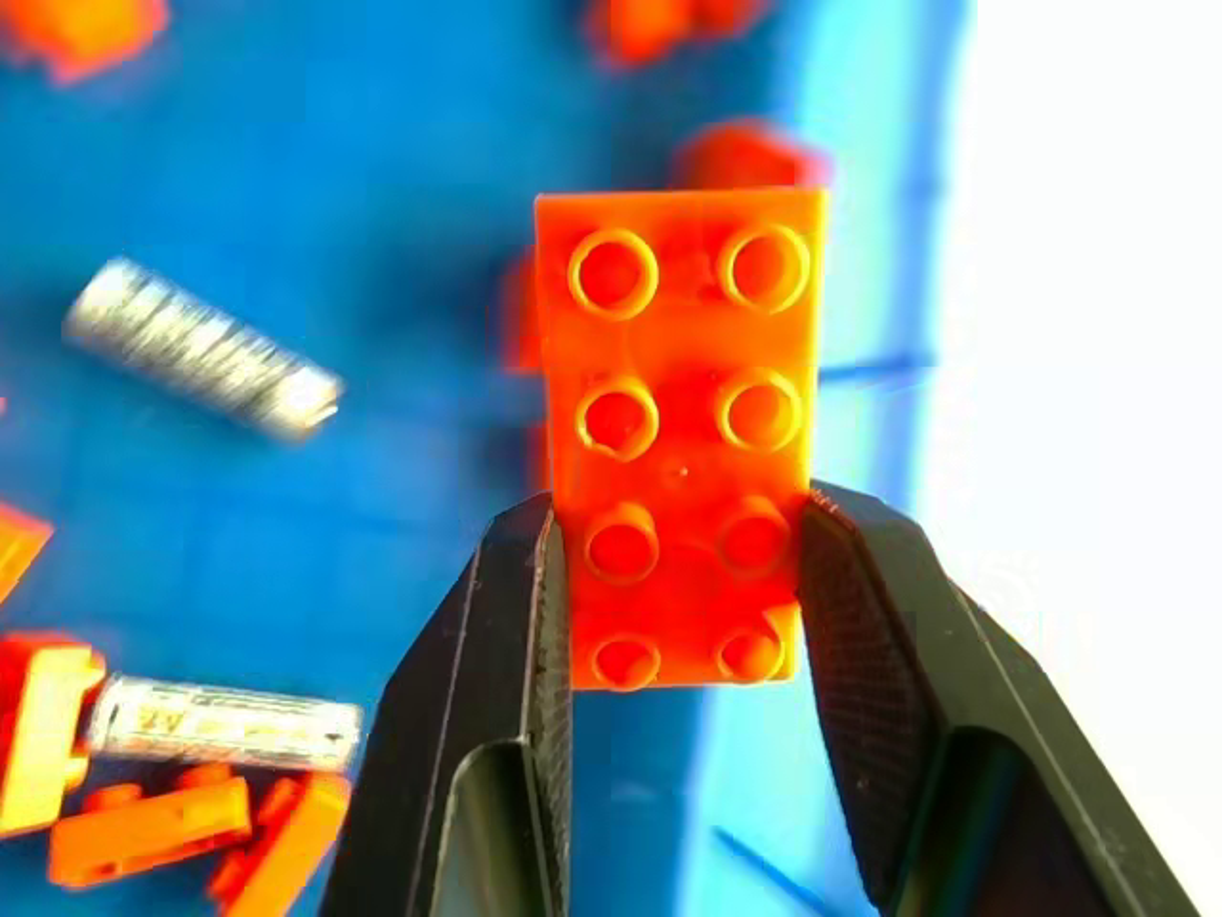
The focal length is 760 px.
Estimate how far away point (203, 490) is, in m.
0.154
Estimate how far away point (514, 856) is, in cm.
6.1
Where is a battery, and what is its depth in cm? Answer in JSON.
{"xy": [142, 323], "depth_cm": 14.6}
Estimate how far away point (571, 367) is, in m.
0.087
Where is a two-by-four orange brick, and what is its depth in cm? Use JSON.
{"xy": [676, 295], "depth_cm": 8.5}
